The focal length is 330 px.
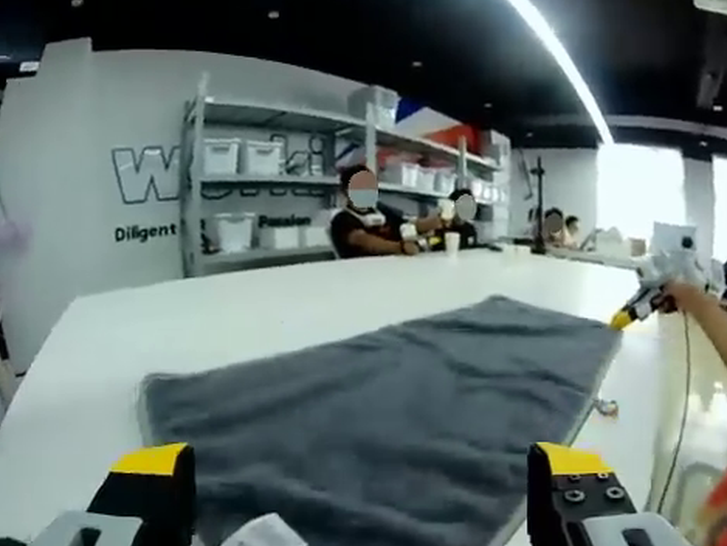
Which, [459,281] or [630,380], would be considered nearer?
[630,380]

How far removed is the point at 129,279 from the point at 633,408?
2.88 meters

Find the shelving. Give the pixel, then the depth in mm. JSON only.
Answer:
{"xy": [276, 190], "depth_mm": 2968}

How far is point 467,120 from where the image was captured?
15.951 feet

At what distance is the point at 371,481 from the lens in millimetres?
189

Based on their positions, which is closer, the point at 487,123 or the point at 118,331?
the point at 118,331

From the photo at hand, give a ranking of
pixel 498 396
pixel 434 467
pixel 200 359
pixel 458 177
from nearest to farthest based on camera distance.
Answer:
pixel 434 467
pixel 498 396
pixel 200 359
pixel 458 177

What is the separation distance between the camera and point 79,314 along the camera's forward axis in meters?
0.58

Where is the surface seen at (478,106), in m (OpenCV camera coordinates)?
(1.743, -2.592, 4.378)

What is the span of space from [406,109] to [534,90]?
1.90m

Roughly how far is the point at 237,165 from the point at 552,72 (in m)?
3.81

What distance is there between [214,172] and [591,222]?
6.18 m

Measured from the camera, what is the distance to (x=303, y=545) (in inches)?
5.19

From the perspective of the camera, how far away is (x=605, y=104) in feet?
12.02

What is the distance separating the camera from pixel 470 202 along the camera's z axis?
268.2 cm

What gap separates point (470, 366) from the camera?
0.37 m

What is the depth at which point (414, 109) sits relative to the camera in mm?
4131

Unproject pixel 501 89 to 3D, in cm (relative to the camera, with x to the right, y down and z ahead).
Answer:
(190.1, -260.2, 378.3)
